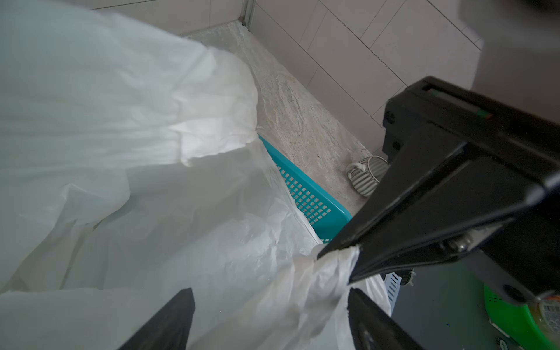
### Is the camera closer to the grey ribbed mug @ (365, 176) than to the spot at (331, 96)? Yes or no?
Yes.

